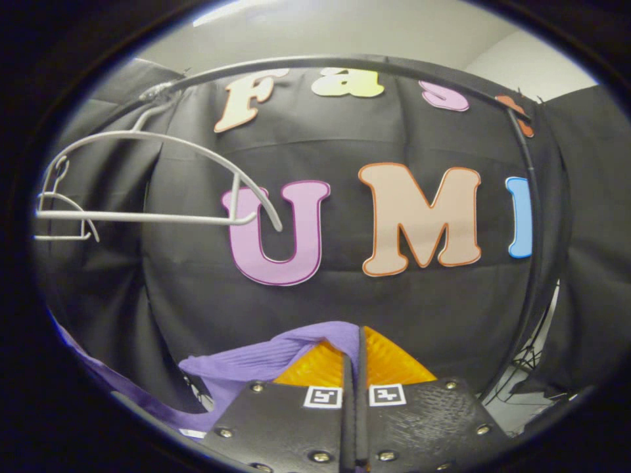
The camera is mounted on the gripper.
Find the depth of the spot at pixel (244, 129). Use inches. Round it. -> 21 inches
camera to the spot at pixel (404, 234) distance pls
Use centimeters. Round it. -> 44 centimeters
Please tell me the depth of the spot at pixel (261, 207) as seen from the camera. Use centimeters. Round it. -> 51 centimeters
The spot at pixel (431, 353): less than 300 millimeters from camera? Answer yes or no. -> No
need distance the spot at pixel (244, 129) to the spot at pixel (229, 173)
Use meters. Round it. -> 0.15 meters
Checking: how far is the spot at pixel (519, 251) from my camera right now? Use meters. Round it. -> 0.40 meters
